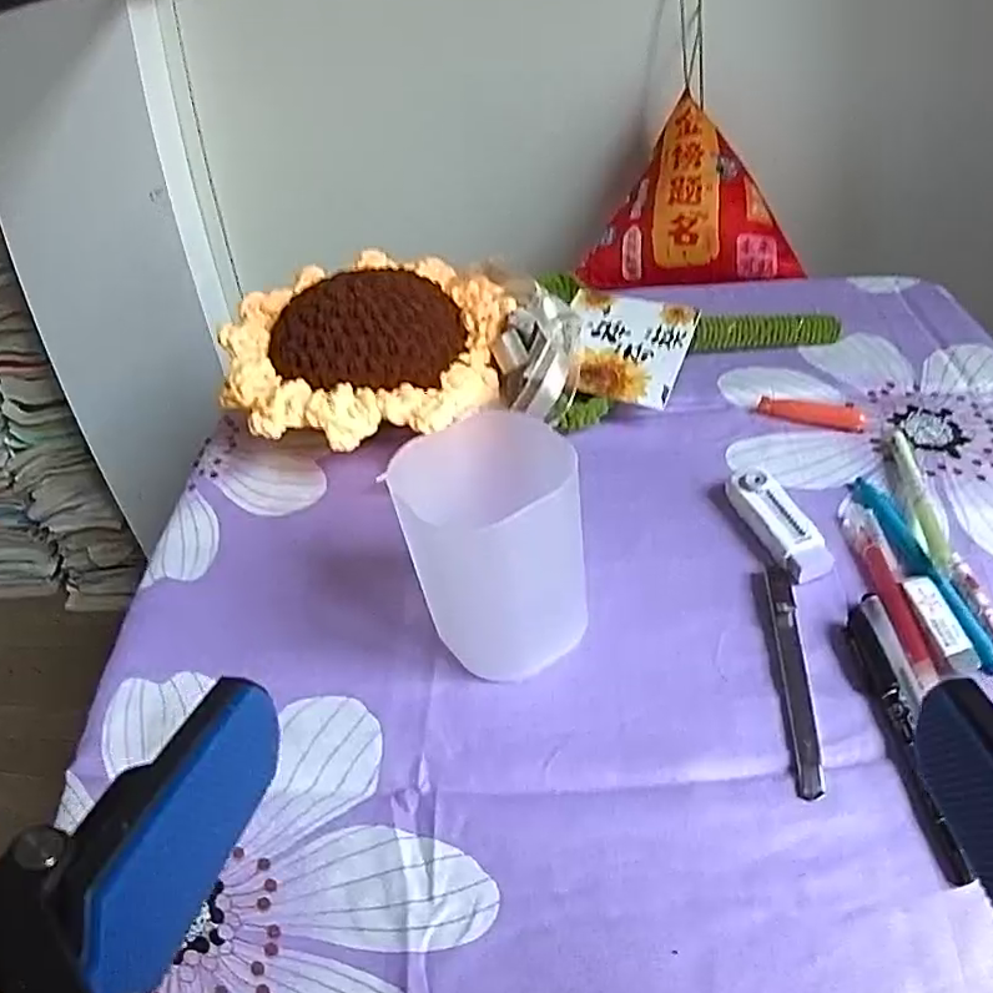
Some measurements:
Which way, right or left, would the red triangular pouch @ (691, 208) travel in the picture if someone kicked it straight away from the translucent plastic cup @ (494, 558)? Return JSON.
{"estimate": "right"}

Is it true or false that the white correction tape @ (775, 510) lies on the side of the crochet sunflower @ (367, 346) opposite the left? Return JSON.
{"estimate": "true"}

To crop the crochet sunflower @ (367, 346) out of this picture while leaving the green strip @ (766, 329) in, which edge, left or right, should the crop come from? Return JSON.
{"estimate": "left"}

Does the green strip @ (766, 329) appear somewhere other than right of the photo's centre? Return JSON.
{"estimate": "no"}

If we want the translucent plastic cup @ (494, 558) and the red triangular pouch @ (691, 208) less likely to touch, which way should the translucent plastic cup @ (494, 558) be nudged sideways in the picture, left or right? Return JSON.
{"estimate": "left"}

